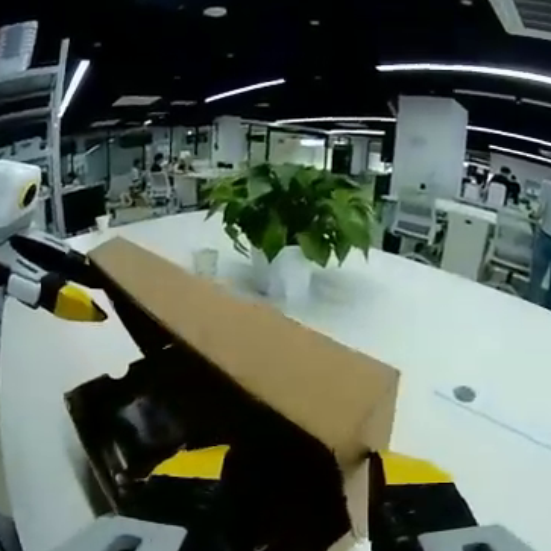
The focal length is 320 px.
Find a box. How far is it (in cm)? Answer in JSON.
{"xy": [125, 436], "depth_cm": 28.5}
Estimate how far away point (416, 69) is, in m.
3.22
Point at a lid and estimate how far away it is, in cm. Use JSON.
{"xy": [254, 345], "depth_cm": 13.4}
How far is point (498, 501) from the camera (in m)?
0.26
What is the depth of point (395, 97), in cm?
483.7
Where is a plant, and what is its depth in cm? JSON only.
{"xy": [293, 216], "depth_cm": 61.5}
